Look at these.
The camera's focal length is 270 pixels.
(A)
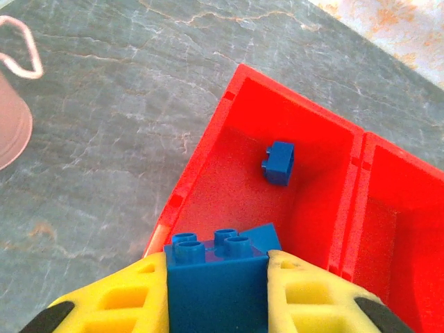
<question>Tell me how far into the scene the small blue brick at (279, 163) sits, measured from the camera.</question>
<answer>25 centimeters</answer>
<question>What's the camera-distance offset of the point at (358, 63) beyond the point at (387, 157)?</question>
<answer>14 centimeters</answer>
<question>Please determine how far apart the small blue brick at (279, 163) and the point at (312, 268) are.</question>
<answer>18 centimeters</answer>
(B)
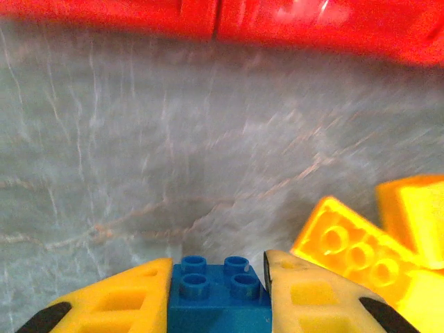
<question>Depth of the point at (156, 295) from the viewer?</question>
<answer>7 centimeters</answer>
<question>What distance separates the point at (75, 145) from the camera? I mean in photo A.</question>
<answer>24 centimeters</answer>
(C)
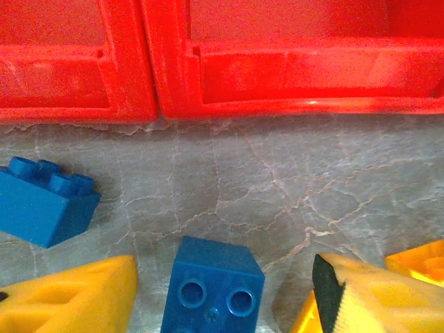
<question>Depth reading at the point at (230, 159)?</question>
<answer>13 centimeters</answer>
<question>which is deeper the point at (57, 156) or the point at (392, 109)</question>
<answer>the point at (57, 156)</answer>
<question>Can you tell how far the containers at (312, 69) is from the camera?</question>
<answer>9 centimeters</answer>
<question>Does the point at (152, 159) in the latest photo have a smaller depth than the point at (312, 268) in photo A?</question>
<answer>no</answer>
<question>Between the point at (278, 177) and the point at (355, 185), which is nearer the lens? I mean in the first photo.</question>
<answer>the point at (355, 185)</answer>
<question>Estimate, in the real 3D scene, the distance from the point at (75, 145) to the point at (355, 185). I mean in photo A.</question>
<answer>24 centimeters</answer>
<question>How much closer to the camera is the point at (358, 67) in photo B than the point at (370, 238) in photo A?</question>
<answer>12 centimeters</answer>
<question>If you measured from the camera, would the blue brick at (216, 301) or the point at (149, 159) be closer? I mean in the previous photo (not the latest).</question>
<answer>the blue brick at (216, 301)</answer>
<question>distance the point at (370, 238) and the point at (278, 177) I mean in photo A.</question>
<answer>12 centimeters</answer>
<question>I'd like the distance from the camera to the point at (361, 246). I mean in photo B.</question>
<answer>14 centimeters</answer>
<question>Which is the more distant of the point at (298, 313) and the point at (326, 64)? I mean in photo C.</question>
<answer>the point at (298, 313)</answer>
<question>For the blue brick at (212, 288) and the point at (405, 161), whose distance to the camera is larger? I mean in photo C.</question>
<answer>the point at (405, 161)</answer>
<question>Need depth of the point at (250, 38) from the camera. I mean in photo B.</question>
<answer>13 centimeters</answer>
